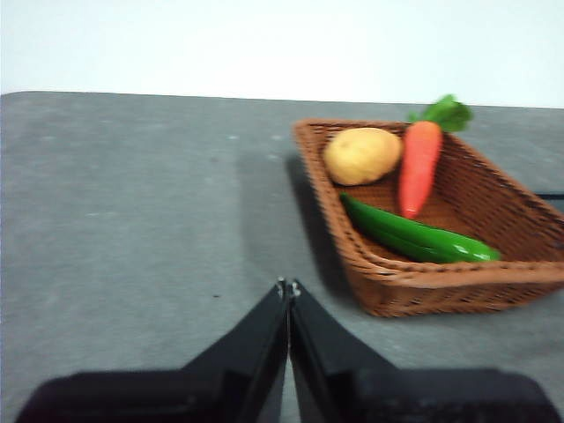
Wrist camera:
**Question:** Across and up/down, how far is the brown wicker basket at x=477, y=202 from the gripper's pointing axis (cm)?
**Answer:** right: 19 cm / down: 6 cm

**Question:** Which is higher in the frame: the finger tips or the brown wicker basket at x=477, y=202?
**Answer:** the brown wicker basket at x=477, y=202

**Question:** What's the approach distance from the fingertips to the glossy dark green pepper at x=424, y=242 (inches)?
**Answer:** 7 in

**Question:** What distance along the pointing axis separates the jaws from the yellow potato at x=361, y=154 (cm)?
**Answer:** 30 cm

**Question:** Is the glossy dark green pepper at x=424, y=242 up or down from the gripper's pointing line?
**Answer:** down

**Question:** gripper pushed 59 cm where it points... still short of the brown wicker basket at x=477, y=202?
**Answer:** no

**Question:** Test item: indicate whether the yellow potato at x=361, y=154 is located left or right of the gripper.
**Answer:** right

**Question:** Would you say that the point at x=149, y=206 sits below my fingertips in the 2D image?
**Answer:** no

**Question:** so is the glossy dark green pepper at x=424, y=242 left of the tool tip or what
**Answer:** no

